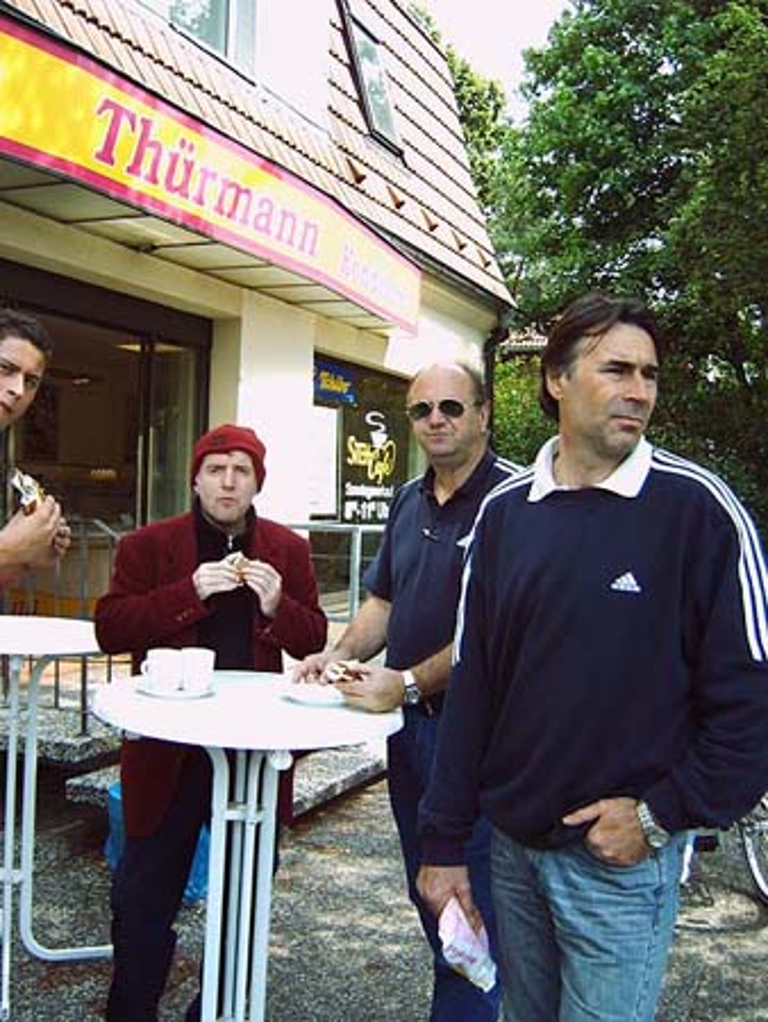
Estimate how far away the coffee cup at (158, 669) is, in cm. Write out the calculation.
Edge pixels: (161, 648), (161, 696)
True size ≈ 11.2 cm
Apparent size = 696 − 648 = 48 px
Focal length ≈ 1090 px
Distance = focal length × true size / apparent size = 1090 × 11.2 / 48 = 254.3 cm
